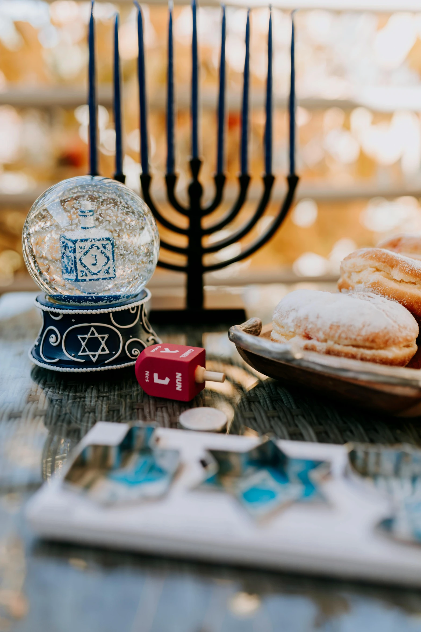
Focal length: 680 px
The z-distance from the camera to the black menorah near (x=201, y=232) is 425 mm.
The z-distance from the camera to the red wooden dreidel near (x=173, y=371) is 285 mm.
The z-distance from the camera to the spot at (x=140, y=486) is 216 mm.
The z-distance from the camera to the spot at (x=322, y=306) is 279 mm.
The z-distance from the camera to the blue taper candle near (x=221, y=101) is 400 mm.
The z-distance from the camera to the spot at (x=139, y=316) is 323 mm.
